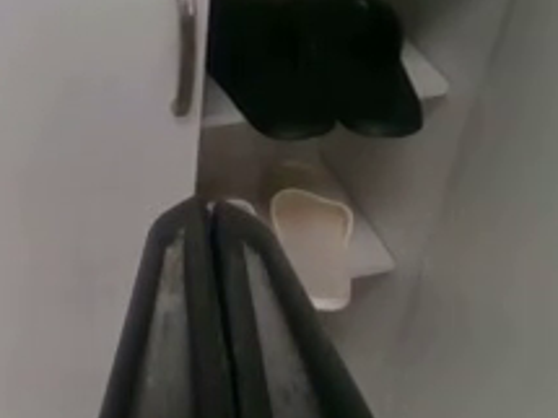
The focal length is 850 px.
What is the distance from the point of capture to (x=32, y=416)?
81.1 centimetres

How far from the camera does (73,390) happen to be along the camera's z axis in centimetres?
81.2

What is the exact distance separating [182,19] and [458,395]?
54.0 cm

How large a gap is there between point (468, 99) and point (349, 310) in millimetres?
403

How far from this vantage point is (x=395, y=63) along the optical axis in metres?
0.83

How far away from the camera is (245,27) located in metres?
0.83

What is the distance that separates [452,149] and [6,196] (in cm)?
43.7

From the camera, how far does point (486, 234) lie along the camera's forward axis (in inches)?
32.75

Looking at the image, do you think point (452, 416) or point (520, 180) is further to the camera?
point (452, 416)

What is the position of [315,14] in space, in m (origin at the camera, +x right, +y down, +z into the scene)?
(0.031, -0.190, 0.862)

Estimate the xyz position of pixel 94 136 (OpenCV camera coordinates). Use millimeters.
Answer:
(-139, -54, 628)

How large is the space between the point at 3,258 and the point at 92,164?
110 mm

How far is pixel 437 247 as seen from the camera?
3.009 ft

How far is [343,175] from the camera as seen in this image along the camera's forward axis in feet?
3.57

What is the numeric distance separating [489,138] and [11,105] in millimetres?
433

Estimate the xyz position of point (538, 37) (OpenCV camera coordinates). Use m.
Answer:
(0.200, -0.134, 0.721)

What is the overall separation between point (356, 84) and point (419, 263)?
0.25m

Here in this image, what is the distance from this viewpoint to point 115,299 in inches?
29.41

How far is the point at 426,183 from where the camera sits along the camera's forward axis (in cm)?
90.5

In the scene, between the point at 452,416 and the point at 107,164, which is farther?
the point at 452,416
